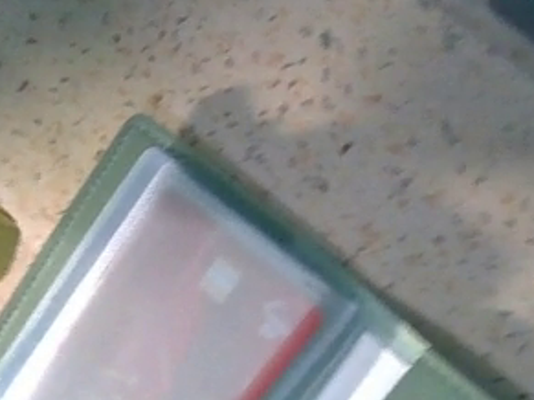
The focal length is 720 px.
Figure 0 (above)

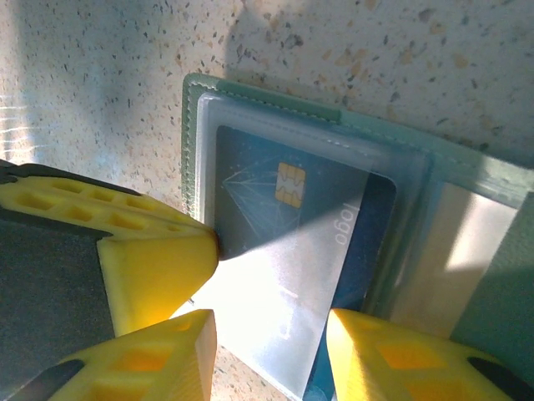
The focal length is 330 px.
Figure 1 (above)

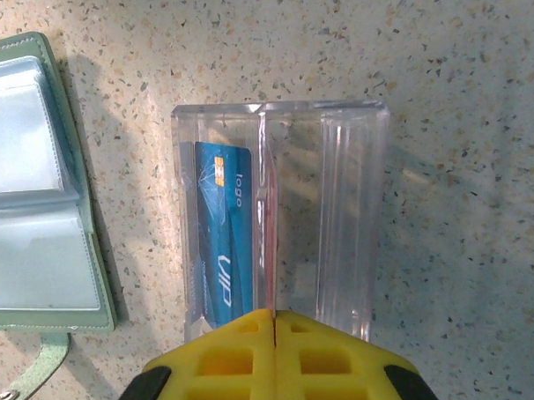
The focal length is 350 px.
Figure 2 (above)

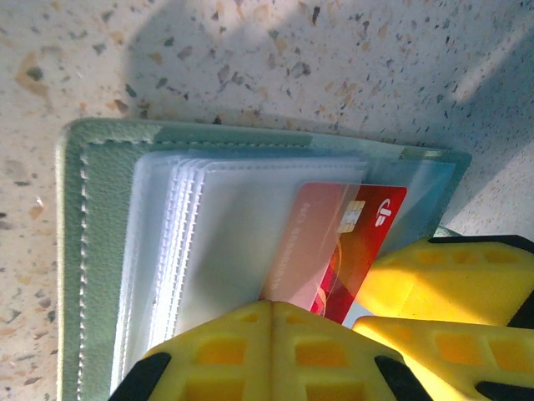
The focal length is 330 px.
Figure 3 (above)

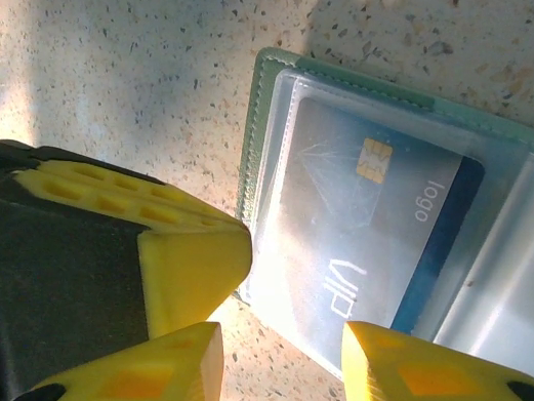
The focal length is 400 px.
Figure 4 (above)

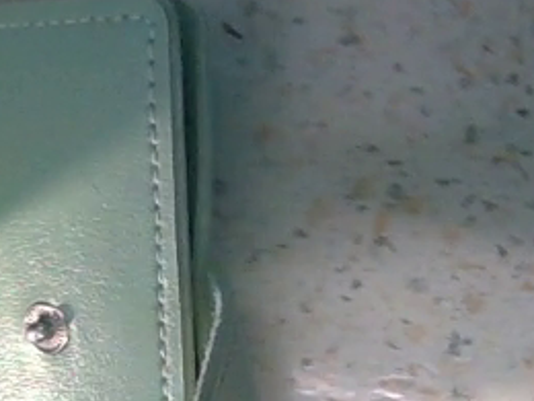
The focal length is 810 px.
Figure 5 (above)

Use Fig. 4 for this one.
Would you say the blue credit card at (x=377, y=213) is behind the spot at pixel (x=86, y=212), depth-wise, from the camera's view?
yep
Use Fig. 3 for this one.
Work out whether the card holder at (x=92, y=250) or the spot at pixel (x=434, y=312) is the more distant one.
spot at pixel (x=434, y=312)
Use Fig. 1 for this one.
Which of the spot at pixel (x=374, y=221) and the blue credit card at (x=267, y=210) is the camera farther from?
blue credit card at (x=267, y=210)
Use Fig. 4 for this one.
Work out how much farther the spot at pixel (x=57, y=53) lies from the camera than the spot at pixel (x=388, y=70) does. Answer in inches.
5.2
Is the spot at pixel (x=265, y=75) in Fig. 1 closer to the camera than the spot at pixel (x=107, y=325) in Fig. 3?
nope
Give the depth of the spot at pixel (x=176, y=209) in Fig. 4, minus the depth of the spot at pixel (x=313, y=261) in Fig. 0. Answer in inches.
-3.2
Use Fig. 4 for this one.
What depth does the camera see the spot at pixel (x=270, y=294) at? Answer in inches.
6.1
